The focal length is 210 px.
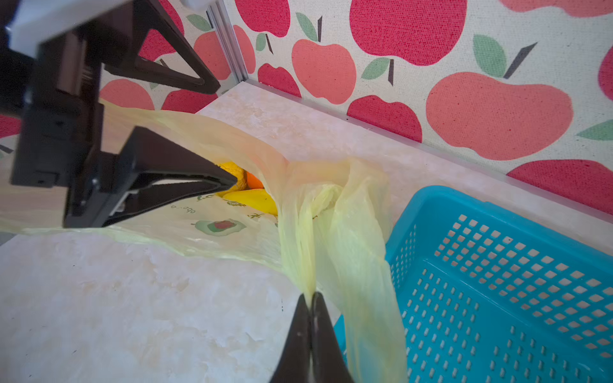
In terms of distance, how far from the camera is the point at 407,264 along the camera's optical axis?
0.266 meters

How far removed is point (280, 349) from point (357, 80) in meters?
0.468

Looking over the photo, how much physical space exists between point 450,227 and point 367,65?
32.5cm

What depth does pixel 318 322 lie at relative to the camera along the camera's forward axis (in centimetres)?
7.3

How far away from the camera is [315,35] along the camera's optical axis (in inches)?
18.22

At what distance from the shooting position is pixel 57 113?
0.290 ft

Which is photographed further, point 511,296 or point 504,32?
point 504,32

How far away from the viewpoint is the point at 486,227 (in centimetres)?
22.8

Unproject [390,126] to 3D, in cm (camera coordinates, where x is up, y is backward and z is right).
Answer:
(11.7, -48.1, 18.0)

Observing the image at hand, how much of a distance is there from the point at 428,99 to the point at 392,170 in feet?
0.455

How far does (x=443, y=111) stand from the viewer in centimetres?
39.0

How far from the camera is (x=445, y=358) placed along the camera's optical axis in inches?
9.31

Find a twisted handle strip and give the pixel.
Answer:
(298, 259)

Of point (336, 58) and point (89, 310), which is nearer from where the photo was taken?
point (89, 310)

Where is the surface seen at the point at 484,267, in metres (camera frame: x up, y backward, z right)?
(-0.094, -0.251, 0.203)

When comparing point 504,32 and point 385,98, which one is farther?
point 385,98

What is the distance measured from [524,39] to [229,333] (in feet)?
1.717

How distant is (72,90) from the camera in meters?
0.097
